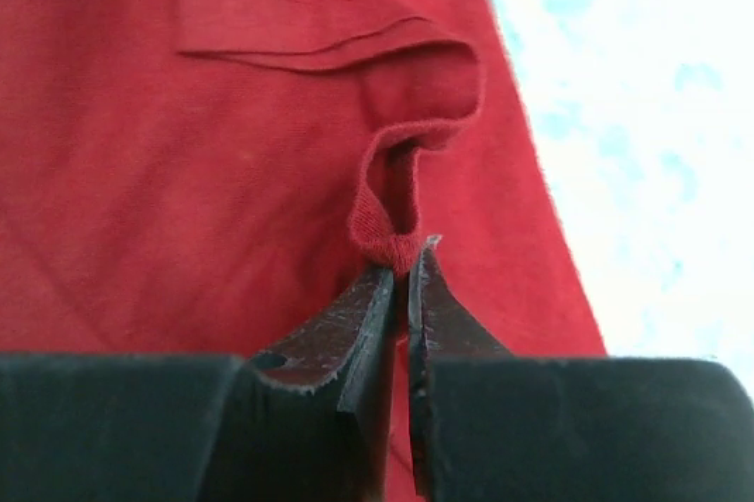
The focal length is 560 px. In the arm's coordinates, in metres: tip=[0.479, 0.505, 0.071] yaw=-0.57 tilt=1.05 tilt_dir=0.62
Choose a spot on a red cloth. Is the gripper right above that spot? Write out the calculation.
Red cloth: pixel (230, 58)
Going straight down, the gripper lands at: (347, 253)
Error right in the picture ≈ -0.039 m
Error up in the picture ≈ 0.058 m
Picture right, in the arm's axes = (cos(yaw), sin(yaw)) = (cos(-0.57), sin(-0.57)) = (0.842, -0.540)
Picture up, in the arm's axes = (-sin(yaw), cos(yaw)) = (0.540, 0.842)
Move = error right * picture right + error up * picture up = -0.039 * (0.842, -0.540) + 0.058 * (0.540, 0.842) = (-0.002, 0.070) m
Goal = tip + move = (0.479, 0.505) + (-0.002, 0.070) = (0.477, 0.575) m
Distance to move = sqrt((-0.002)^2 + 0.070^2) = 0.070 m
Lined up (within 0.02 m)? 0.070 >= 0.02, so no
